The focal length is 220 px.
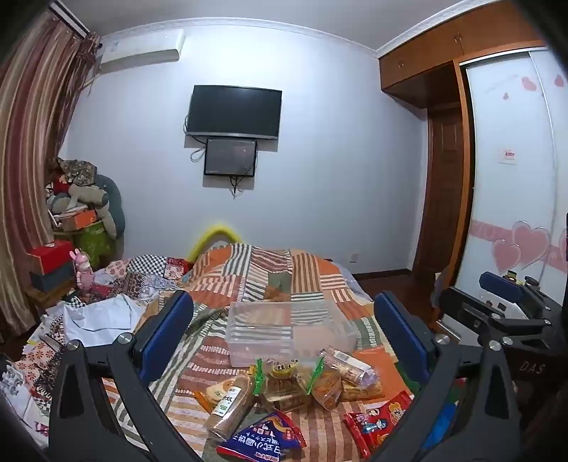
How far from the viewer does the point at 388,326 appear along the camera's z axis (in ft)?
0.323

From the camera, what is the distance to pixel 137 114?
4.293 ft

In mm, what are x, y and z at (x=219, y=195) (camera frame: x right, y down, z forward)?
(-509, -265, 1637)

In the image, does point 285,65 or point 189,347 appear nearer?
point 189,347

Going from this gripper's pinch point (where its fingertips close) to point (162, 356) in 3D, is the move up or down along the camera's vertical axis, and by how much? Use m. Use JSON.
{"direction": "down", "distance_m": 0.021}

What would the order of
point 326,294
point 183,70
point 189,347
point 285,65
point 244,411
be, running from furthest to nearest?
point 285,65 → point 183,70 → point 326,294 → point 189,347 → point 244,411

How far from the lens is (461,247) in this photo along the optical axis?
105.9 cm

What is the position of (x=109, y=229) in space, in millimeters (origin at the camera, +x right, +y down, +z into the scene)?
(-1334, -2, 1276)

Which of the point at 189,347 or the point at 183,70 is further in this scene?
the point at 183,70

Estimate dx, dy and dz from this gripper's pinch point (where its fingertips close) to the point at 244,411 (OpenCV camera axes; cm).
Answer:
(-5.7, 22.3, 9.7)

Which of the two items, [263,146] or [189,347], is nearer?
[189,347]

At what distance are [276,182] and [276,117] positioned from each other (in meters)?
0.529

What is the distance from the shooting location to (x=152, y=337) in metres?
0.071

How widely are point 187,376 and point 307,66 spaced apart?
2.152 meters

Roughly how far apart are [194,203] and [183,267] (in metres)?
0.686

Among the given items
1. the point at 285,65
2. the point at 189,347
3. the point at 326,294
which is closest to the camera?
the point at 189,347

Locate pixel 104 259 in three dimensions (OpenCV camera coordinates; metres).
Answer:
(-1.096, 0.182, 0.989)

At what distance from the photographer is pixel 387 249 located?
2.158 metres

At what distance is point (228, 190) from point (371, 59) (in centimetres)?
199.7

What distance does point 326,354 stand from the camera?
1.115 ft

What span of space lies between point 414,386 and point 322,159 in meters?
1.741

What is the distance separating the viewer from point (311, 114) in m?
1.656

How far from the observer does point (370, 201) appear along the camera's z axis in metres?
1.971

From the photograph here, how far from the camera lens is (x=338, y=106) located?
1.690m

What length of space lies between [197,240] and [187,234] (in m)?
0.100

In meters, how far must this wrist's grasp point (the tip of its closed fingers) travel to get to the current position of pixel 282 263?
0.858

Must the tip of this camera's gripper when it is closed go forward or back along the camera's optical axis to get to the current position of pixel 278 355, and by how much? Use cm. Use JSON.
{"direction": "forward", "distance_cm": 22.7}
